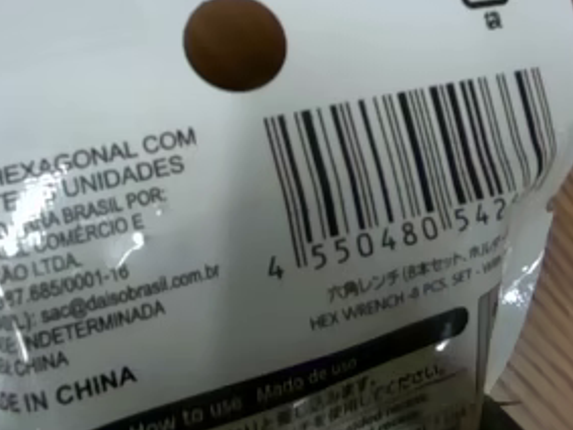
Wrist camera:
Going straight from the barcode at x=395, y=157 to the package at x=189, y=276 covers 2.3 cm.
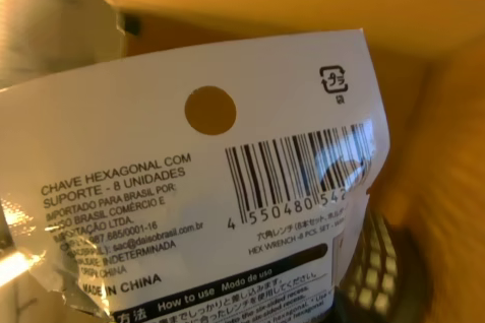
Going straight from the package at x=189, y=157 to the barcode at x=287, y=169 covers 1.9 cm.
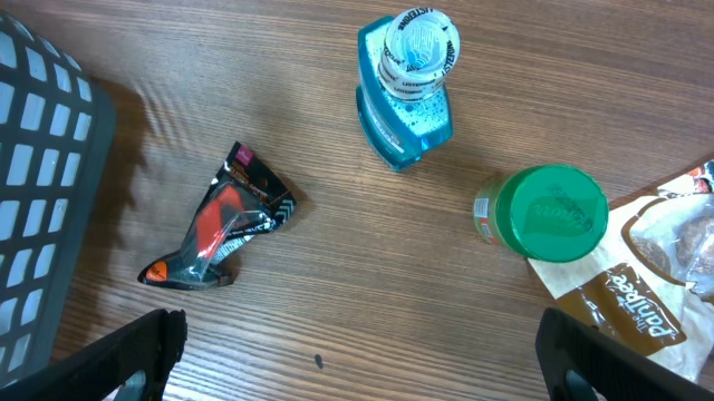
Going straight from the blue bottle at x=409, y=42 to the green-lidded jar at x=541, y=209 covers 15.1 cm.
